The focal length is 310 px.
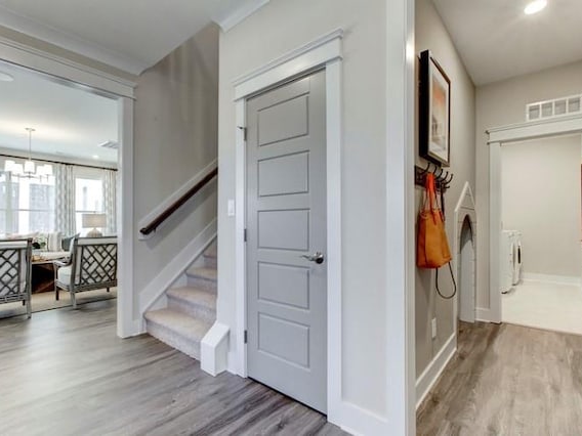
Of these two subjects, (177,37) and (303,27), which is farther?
(177,37)

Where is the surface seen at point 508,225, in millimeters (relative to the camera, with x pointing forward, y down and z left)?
(6136, 156, -4359)

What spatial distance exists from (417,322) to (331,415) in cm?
73

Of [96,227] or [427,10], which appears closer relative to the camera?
[427,10]

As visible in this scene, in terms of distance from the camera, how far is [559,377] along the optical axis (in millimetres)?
2240

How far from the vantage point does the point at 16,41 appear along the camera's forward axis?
7.81 ft

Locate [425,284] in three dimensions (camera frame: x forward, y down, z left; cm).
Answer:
(202, 43, -88)

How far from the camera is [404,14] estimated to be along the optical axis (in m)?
1.44

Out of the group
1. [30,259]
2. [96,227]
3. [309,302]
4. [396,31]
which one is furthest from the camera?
[96,227]

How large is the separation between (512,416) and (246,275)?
183cm

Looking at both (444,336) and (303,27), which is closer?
(303,27)

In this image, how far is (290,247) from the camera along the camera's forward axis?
77.0 inches

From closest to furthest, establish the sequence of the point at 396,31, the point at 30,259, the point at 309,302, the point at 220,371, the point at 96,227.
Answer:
the point at 396,31, the point at 309,302, the point at 220,371, the point at 30,259, the point at 96,227

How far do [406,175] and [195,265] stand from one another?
2.77 metres

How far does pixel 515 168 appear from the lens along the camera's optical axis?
19.9 ft

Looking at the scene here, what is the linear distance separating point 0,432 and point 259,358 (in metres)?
1.41

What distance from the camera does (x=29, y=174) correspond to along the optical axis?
5402 mm

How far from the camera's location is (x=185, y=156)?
11.6ft

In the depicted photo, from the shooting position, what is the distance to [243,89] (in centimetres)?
225

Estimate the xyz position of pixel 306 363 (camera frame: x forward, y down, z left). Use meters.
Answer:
(1.86, 0.88, -0.10)

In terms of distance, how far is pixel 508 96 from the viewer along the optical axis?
3.46 meters

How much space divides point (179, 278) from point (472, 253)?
3.20 meters

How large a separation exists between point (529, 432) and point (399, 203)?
147cm
